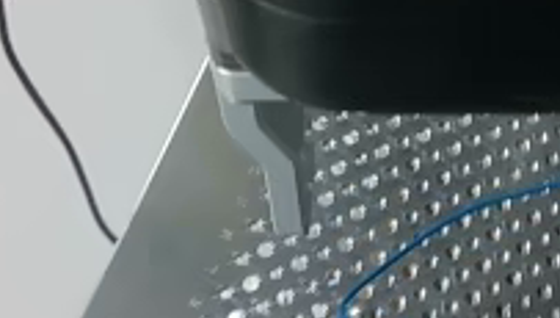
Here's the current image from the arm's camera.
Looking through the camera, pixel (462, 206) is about 49 cm away.
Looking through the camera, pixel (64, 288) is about 45 cm away.
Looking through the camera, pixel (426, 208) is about 49 cm away.
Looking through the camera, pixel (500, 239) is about 48 cm away.
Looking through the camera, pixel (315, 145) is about 49 cm away.
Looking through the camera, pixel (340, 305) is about 46 cm away.
